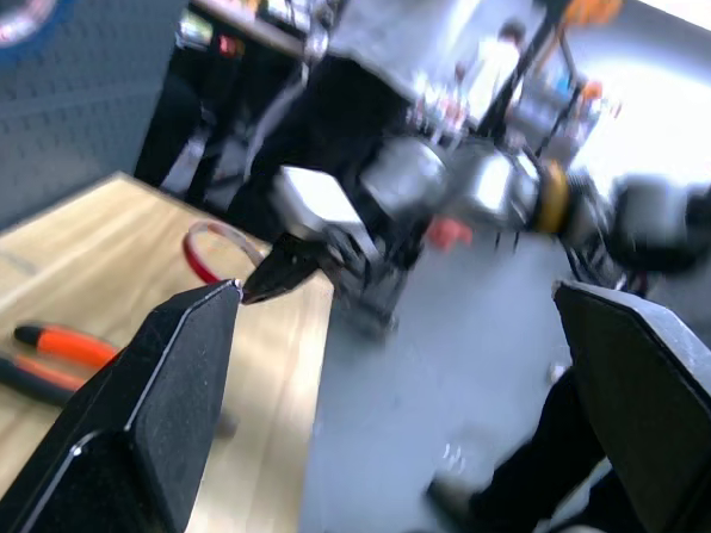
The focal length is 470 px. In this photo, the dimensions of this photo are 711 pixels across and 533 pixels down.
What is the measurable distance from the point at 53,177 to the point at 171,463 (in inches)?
18.99

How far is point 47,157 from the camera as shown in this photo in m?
0.431

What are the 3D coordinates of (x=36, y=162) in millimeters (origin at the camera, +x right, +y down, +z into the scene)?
(-284, -93, 417)

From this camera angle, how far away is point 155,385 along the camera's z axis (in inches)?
2.54

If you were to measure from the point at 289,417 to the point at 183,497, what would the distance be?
0.942 ft

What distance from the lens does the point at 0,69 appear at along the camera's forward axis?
1.060 ft

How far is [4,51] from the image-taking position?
0.317m

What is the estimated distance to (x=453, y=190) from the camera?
0.361m

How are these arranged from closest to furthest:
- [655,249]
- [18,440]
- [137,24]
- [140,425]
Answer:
[140,425], [18,440], [655,249], [137,24]

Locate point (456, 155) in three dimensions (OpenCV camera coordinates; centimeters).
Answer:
(8.1, -9.0, 37.9)

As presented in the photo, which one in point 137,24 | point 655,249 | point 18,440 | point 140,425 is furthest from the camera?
point 137,24

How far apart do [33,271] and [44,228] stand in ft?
0.215

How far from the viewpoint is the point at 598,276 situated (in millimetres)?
365

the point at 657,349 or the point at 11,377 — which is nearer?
the point at 657,349

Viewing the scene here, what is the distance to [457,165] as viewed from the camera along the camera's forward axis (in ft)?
1.216

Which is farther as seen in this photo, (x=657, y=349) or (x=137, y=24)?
(x=137, y=24)

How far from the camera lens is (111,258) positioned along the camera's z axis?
0.417 metres

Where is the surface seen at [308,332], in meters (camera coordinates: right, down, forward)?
(-0.045, 0.063, 0.450)

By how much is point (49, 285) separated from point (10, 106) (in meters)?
0.138

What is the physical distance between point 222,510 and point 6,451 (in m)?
0.116

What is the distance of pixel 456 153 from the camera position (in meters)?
0.382

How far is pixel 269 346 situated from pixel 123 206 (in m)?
0.232

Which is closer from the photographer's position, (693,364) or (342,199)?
(693,364)
